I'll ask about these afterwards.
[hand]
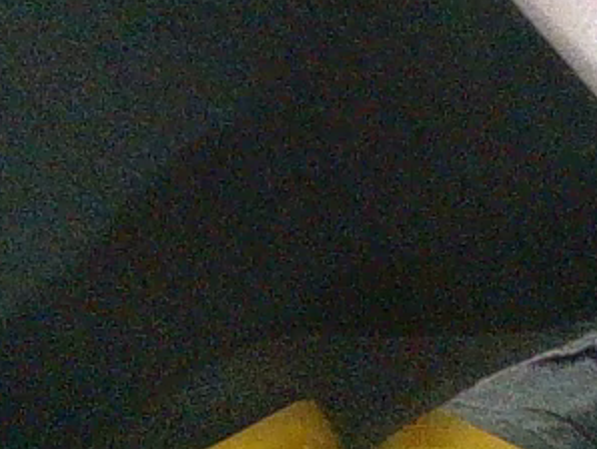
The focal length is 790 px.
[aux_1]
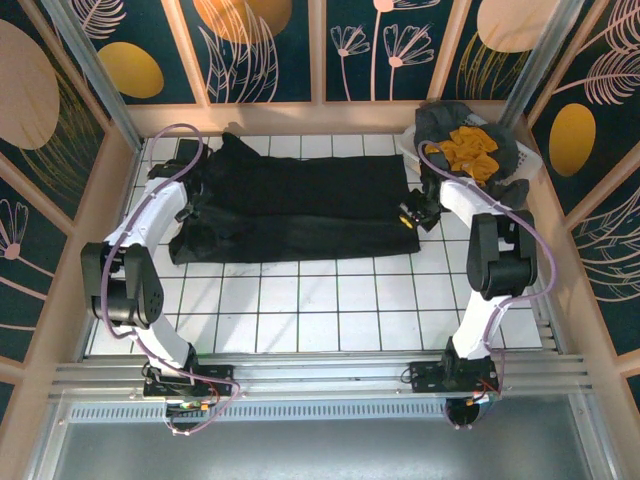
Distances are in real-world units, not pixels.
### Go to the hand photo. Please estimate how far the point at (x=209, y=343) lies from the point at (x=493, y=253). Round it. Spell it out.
Five centimetres

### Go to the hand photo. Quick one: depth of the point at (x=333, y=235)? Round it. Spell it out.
Twelve centimetres

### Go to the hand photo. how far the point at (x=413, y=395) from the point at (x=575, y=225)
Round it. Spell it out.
Four centimetres

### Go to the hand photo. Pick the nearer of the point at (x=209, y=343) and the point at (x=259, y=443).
The point at (x=259, y=443)

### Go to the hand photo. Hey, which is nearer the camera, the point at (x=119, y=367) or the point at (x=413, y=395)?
The point at (x=413, y=395)

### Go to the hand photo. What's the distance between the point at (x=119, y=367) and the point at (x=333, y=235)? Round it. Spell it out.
Four centimetres

